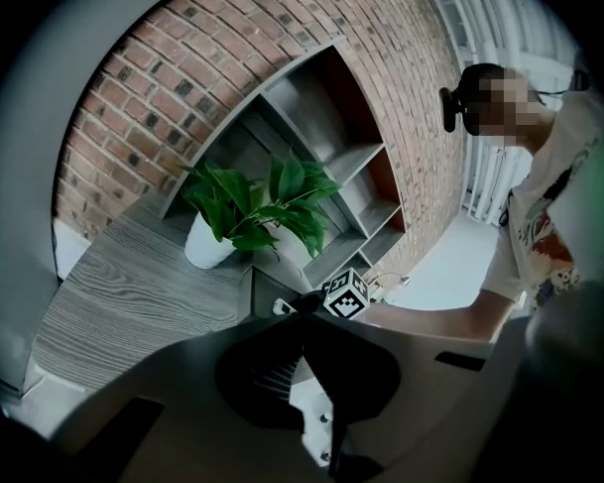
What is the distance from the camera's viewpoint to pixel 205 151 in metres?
0.237

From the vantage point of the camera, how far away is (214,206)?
0.189 meters

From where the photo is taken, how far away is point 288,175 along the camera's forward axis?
20.4cm

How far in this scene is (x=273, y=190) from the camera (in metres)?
0.208

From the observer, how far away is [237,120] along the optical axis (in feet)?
1.003

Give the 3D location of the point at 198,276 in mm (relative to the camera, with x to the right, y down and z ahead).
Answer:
(-196, 66, 249)

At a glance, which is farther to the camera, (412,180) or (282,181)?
(412,180)

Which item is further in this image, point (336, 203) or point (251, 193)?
point (336, 203)

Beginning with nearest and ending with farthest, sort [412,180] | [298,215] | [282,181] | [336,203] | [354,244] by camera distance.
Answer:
[282,181] < [298,215] < [336,203] < [354,244] < [412,180]

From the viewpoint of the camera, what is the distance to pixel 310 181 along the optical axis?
260 mm

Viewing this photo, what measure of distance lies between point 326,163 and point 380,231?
0.573m

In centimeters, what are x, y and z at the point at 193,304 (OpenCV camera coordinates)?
(-17.2, 10.1, 19.8)

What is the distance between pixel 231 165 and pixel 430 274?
7.454 ft

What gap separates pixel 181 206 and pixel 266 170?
0.264 metres

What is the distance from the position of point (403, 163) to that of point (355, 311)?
78.3cm

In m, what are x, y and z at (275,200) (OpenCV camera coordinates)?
(-0.041, -0.063, 0.225)

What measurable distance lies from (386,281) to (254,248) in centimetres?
164.7

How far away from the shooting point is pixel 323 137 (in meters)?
0.430

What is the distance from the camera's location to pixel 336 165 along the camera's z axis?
46.1 centimetres

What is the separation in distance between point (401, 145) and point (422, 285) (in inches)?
69.47

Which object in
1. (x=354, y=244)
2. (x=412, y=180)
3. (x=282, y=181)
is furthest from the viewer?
(x=412, y=180)

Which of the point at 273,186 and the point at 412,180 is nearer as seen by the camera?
the point at 273,186

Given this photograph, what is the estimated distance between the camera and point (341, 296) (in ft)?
0.861
